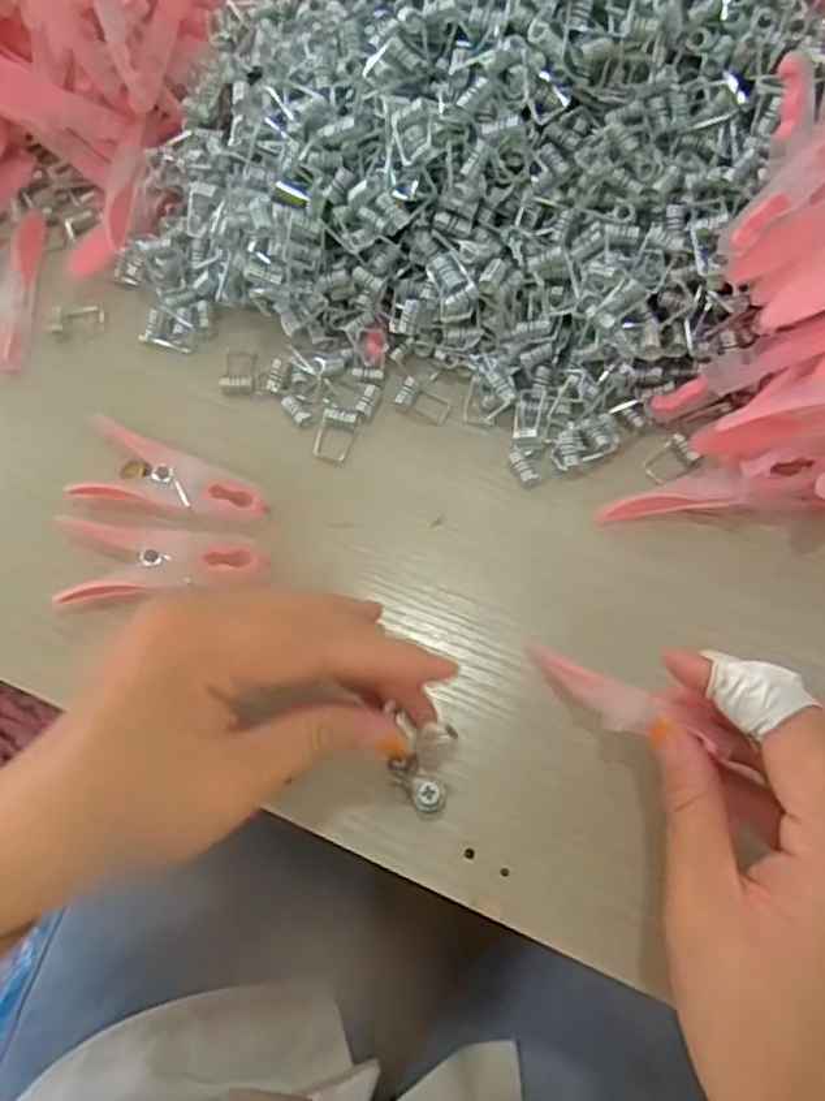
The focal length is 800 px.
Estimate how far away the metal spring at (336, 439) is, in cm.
33.1
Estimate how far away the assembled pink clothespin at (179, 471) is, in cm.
32.1
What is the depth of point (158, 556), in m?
0.30
